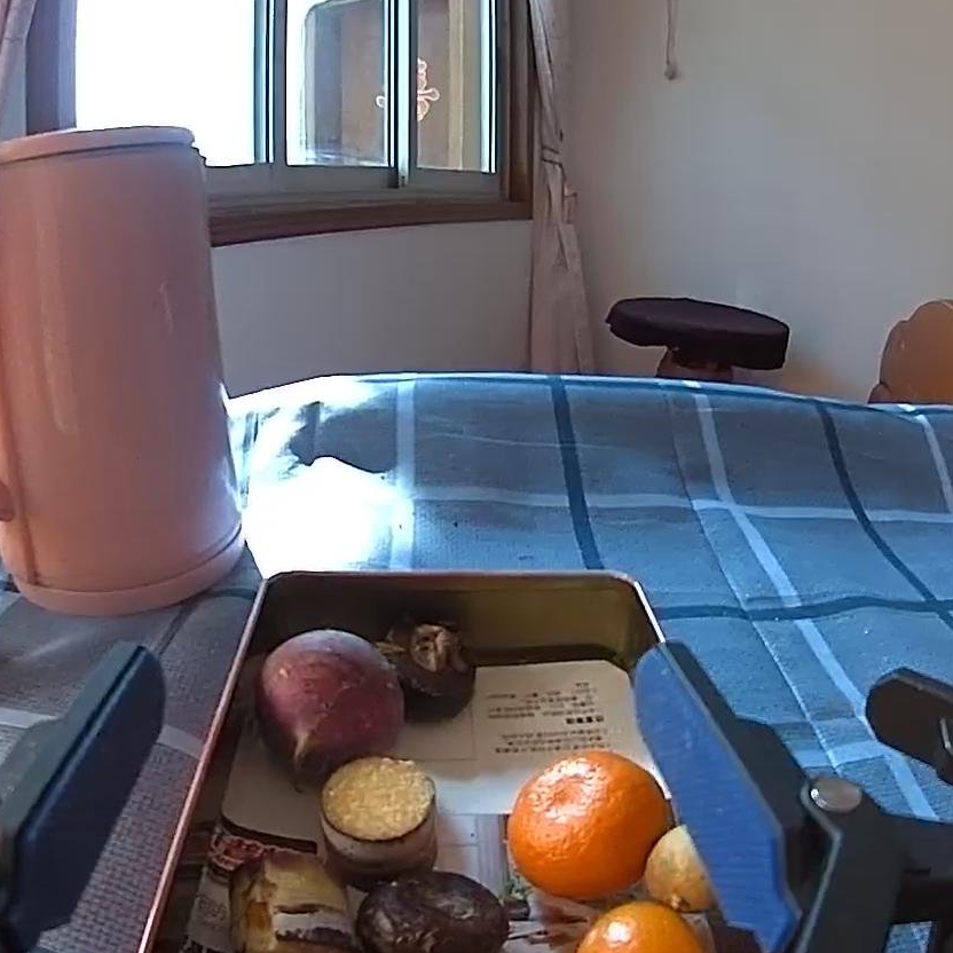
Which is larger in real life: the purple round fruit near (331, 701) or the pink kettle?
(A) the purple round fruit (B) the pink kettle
B
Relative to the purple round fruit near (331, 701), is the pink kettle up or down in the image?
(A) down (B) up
B
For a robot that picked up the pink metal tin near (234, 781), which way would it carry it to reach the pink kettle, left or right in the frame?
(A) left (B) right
A
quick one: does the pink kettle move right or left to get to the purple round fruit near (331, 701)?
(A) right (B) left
A
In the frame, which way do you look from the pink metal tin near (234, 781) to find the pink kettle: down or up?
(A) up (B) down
A
